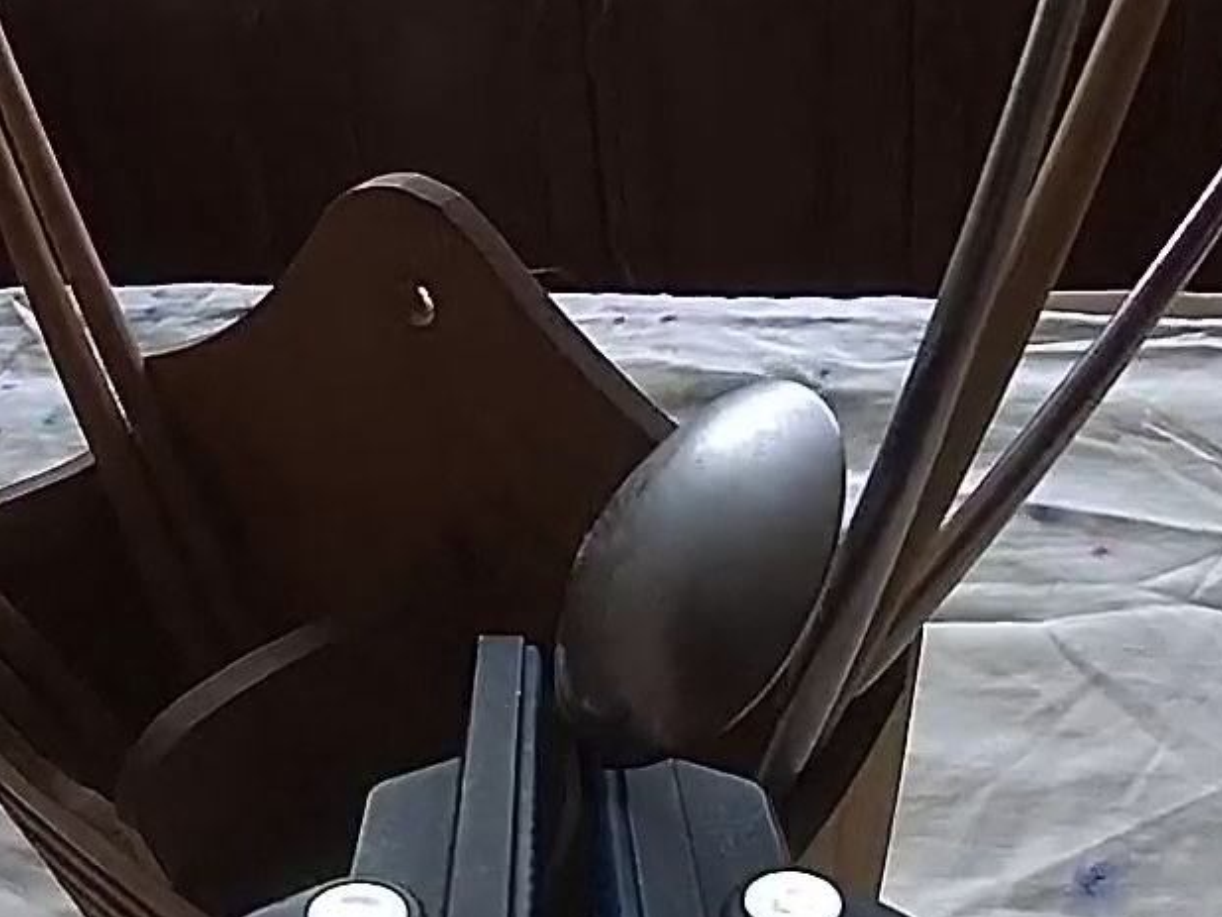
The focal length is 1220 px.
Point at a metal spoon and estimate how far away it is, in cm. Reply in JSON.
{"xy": [698, 573], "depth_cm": 10.7}
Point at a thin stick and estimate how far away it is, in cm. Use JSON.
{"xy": [181, 494], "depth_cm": 20.6}
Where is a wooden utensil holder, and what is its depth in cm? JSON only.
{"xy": [410, 448], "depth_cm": 17.3}
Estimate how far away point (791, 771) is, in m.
0.13
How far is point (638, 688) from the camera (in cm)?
10.4
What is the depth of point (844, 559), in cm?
12.0
